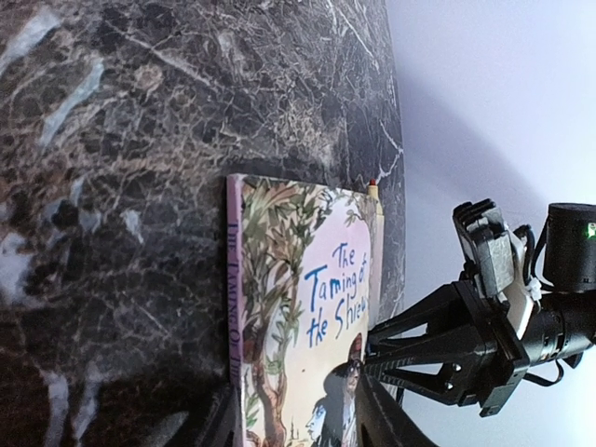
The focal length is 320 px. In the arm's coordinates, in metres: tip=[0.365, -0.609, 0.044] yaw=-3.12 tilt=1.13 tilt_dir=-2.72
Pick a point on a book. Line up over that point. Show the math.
Book: at (298, 298)
Where the gripper would land: (258, 382)
Error right in the picture ≈ 0.024 m
Error up in the picture ≈ 0.025 m
Picture right, in the arm's axes = (cos(yaw), sin(yaw)) = (cos(-3.12), sin(-3.12)) = (-1.000, -0.022)
Picture up, in the arm's axes = (-sin(yaw), cos(yaw)) = (0.022, -1.000)
Move = error right * picture right + error up * picture up = 0.024 * (-1.000, -0.022) + 0.025 * (0.022, -1.000) = (-0.023, -0.026) m
Goal = tip + move = (0.365, -0.609) + (-0.023, -0.026) = (0.342, -0.635) m
Length of the move = sqrt((-0.023)^2 + (-0.026)^2) = 0.035 m
Already lined up (within 0.02 m)? 0.035 >= 0.02, so no
